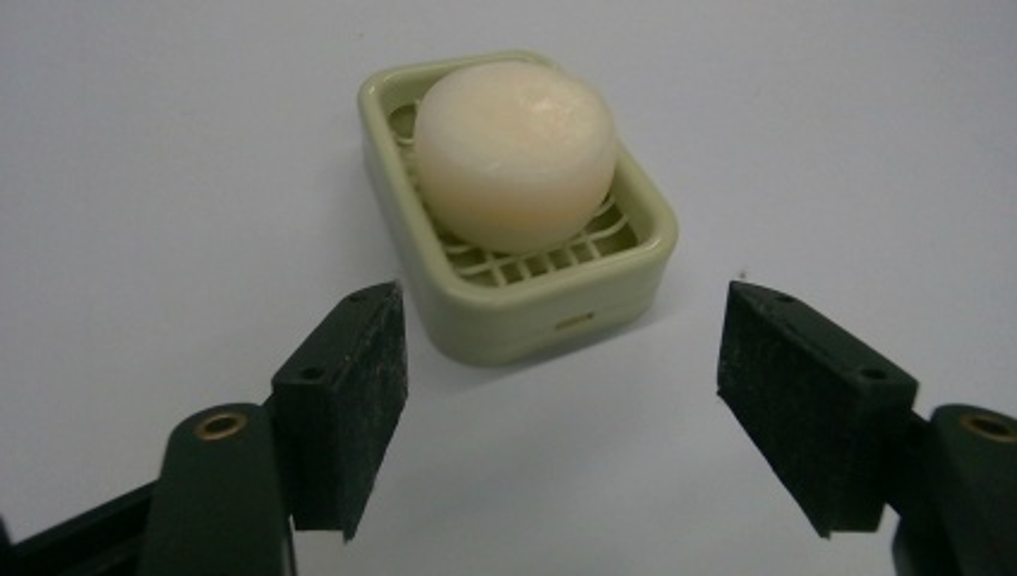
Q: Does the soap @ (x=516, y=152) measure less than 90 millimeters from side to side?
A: yes
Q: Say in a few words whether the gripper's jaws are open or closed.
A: Open, wide apart
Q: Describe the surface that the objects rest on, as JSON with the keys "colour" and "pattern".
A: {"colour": "white or light grey", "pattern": "plain"}
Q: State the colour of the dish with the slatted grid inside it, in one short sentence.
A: The dish is pale green.
